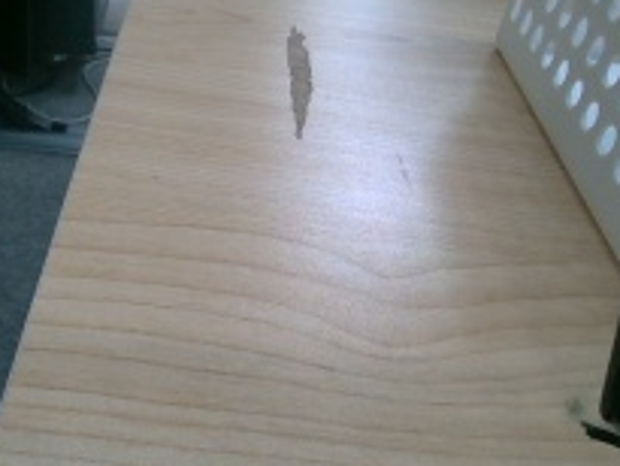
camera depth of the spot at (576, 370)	7 inches
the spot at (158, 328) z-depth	6 inches
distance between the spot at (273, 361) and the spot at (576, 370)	3 inches
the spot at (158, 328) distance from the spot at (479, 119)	7 inches
